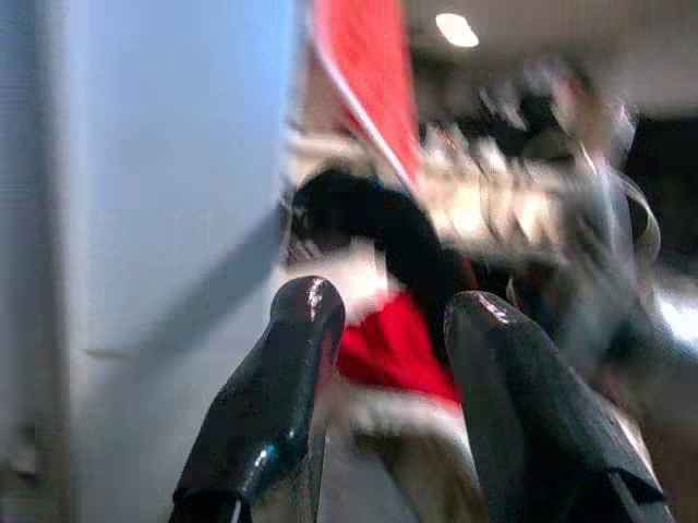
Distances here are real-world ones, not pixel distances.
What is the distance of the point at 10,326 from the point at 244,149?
6.68 inches

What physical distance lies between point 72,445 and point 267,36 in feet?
0.930

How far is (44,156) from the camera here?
23.1 centimetres

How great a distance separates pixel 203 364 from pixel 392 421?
14.0 centimetres

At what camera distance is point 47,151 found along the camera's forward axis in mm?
231

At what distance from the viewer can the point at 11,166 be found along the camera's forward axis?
22.8cm

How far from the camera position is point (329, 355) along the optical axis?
7.9 centimetres

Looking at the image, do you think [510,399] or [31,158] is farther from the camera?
[31,158]

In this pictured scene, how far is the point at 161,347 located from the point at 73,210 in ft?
0.329

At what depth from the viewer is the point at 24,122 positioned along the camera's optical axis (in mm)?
224

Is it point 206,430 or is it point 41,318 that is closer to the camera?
point 206,430

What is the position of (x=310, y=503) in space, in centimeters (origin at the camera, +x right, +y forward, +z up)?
(-0.7, 6.8, -3.7)

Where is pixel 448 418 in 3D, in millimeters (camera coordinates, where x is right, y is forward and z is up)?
(69, 316, -113)

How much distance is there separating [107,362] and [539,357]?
282 mm

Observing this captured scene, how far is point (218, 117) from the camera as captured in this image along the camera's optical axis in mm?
253

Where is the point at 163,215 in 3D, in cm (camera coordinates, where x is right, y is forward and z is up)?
(-11.2, 26.1, 2.8)

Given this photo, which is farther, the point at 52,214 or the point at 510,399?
the point at 52,214

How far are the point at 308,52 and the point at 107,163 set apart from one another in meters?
0.133

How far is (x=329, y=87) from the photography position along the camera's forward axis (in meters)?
0.304

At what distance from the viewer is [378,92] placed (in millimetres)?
322

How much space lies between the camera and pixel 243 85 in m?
0.252
